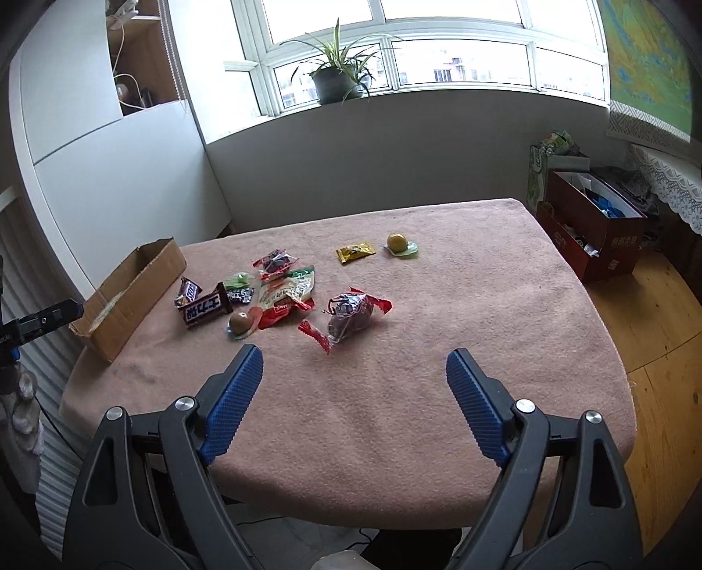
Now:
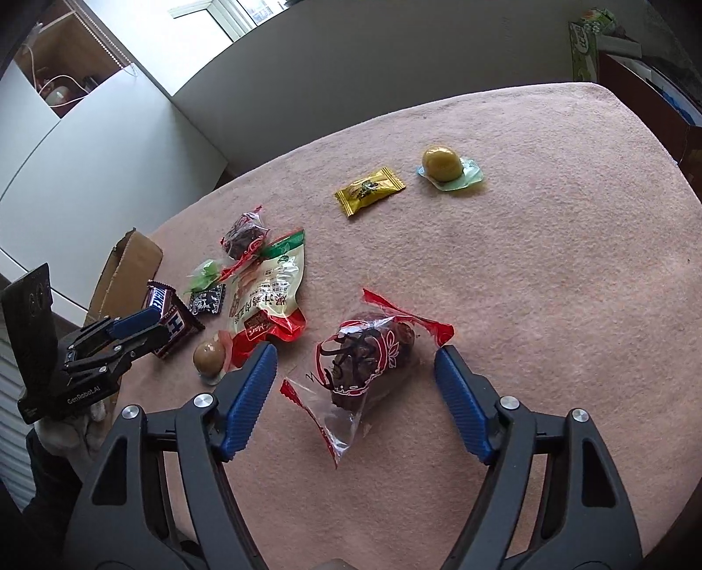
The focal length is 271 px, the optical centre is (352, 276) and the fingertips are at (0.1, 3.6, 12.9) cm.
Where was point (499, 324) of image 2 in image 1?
[413, 307]
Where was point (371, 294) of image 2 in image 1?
[354, 289]
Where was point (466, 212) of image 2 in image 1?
[405, 266]
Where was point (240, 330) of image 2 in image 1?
[269, 307]
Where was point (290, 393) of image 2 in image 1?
[304, 328]
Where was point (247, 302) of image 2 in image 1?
[277, 293]
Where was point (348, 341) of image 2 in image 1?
[344, 298]
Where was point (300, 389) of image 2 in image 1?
[311, 325]
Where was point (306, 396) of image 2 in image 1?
[313, 327]
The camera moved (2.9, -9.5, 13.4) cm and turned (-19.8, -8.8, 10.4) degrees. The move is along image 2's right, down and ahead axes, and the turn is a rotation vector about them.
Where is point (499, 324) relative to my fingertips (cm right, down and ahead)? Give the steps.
Match in image 1: (413, 307)
Lens distortion: significant, but it mostly cancels in the depth
Corrected for the turn = (413, 307) rotated by (19.8, 8.8, -10.4) degrees = (457, 195)
Disparity in y = 195 - 324 = -129 px
Pixels from centre = 195 - 276 = -81 px
Depth = (focal length * move down - pixels from centre * move ahead) / disparity = (271 * (-9.5) - (-81) * 13.4) / (-129) = (-2574.5 - (-1085.4)) / (-129) = -1489.1 / (-129) = 11.5 cm
Right of the camera ≈ 7.1 cm
Down from the camera ≈ 2.3 cm
From the fingertips = (right, down, depth) - fingertips = (7.1, 2.3, 11.5) - (0.1, 3.6, 12.9) = (7.0, -1.3, -1.4) cm
Between the fingers? no
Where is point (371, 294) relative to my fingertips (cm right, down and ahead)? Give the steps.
Match in image 1: (354, 289)
Lens distortion: small
Corrected for the turn = (354, 289) rotated by (19.8, 8.8, -10.4) degrees = (391, 188)
Disparity in y = 188 - 294 = -106 px
Pixels from centre = 188 - 276 = -88 px
Depth = (focal length * move down - pixels from centre * move ahead) / disparity = (271 * (-9.5) - (-88) * 13.4) / (-106) = (-2574.5 - (-1179.2)) / (-106) = -1395.3 / (-106) = 13.2 cm
Right of the camera = (x - centre x) * depth / focal length = (371 - 352) * 13.2 / 271 = 0.9 cm
Down from the camera = (y - centre y) * depth / focal length = (294 - 276) * 13.2 / 271 = 0.9 cm
From the fingertips = (right, down, depth) - fingertips = (0.9, 0.9, 13.2) - (0.1, 3.6, 12.9) = (0.8, -2.7, 0.3) cm
Between the fingers? no
